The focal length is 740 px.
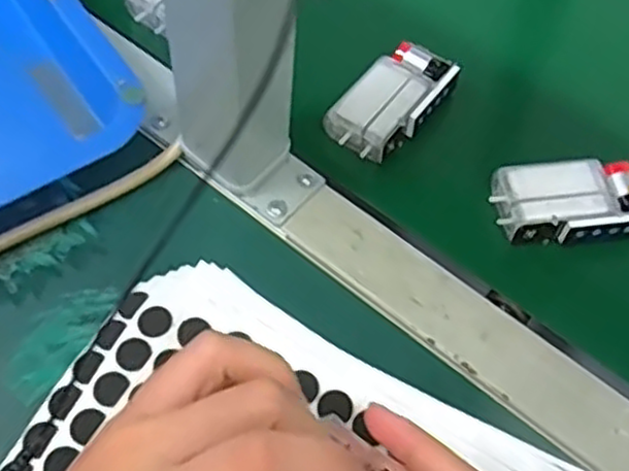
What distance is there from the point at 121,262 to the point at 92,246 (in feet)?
0.058

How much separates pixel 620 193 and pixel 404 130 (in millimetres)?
120

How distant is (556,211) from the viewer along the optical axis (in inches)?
14.72

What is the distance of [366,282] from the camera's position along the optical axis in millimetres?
372

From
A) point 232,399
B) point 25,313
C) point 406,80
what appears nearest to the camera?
point 232,399

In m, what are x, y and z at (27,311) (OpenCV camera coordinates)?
(-0.136, 0.036, 0.357)

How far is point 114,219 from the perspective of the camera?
381mm

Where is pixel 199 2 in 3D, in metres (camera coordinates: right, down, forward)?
(-0.045, -0.091, 0.285)

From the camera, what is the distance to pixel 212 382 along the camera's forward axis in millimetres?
235

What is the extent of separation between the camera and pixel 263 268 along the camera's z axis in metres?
0.371

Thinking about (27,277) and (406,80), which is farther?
(406,80)

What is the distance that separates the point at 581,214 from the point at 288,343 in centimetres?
16.5

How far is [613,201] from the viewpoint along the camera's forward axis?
37.9 centimetres

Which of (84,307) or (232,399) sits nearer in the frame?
(232,399)

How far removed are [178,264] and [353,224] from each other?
0.091m

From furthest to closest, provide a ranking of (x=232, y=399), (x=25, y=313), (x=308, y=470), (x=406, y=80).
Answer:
(x=406, y=80) → (x=25, y=313) → (x=232, y=399) → (x=308, y=470)

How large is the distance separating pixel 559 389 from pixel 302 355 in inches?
4.81

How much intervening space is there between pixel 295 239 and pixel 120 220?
0.090 meters

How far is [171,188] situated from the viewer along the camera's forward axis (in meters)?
0.391

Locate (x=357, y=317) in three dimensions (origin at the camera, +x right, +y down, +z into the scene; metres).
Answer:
(0.021, 0.040, 0.362)

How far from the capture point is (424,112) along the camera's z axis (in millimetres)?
414

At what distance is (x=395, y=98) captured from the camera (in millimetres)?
408

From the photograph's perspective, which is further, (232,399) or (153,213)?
(153,213)
